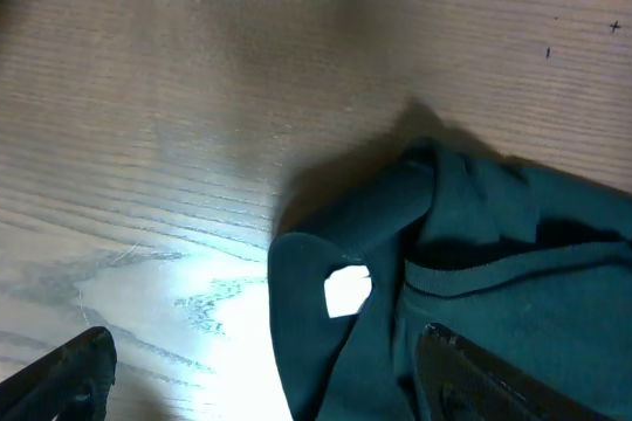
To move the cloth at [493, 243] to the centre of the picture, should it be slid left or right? Left.
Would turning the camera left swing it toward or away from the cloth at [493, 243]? Away from.
